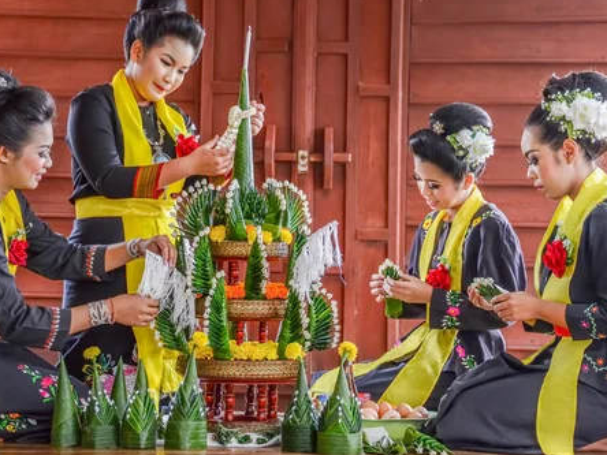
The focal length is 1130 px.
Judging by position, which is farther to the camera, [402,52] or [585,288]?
[402,52]

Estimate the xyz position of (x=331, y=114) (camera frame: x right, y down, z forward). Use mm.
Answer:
(140, -567, 5667)

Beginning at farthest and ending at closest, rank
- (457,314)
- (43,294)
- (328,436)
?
(43,294) → (457,314) → (328,436)

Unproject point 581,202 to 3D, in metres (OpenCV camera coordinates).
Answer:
(0.87, -0.08, 3.58)

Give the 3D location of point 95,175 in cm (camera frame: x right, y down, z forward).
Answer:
(-70, -18, 379)

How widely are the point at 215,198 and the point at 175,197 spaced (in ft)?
1.33

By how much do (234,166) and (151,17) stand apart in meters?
0.64

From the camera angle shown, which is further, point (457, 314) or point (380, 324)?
point (380, 324)

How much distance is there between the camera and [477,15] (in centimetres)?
569

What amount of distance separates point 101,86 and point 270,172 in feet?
5.51

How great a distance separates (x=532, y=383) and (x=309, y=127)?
2.40 m

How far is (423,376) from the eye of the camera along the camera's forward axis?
4.15 meters

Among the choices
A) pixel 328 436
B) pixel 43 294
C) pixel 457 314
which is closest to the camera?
pixel 328 436

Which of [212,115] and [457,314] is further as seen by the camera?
[212,115]

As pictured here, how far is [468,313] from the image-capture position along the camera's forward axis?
402 centimetres

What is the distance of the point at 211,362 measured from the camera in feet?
11.5

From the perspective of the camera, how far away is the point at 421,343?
14.0 ft

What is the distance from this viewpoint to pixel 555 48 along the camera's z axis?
5678mm

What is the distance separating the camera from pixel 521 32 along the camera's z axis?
569 centimetres

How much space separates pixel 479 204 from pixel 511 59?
5.61ft

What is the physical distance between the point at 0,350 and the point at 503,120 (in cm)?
302

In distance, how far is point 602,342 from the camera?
3490 millimetres

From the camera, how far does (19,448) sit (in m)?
3.36
